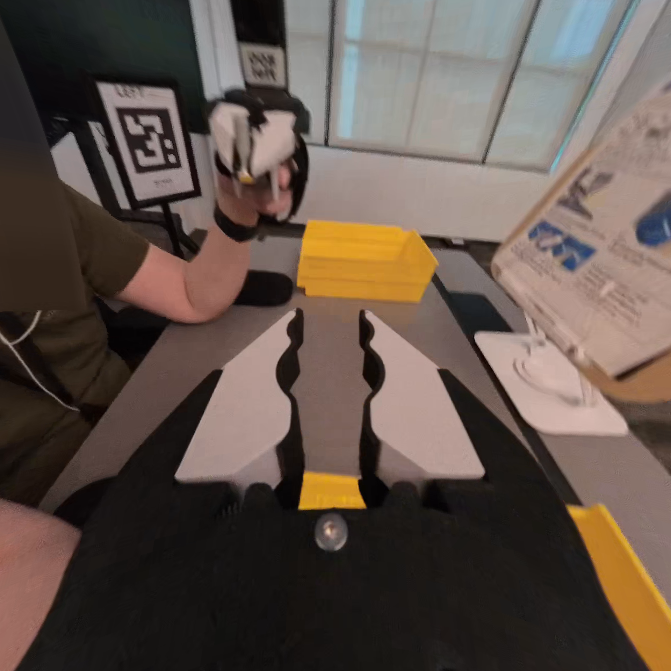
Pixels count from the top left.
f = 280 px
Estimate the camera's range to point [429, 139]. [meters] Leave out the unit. 2.68
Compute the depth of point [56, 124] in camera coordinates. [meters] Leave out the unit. 1.29
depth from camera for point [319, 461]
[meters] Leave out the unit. 0.35
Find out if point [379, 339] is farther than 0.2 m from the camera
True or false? False
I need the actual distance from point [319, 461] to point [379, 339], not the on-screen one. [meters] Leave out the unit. 0.29
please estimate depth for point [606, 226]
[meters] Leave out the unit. 0.36
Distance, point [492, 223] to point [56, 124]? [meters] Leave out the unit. 3.53
